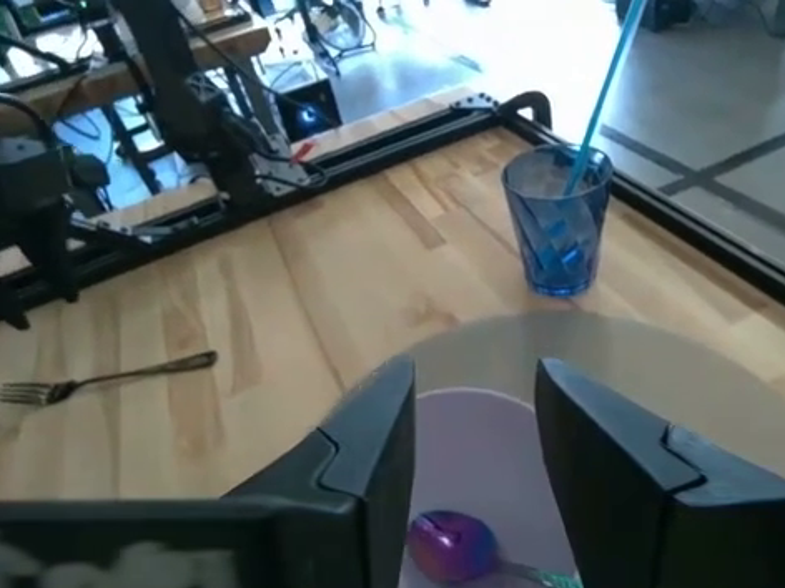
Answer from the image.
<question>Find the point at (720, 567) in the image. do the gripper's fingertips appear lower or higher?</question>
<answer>higher</answer>
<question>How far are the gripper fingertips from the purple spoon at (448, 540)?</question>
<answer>23.1 cm</answer>
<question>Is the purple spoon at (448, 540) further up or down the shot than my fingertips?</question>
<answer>down</answer>
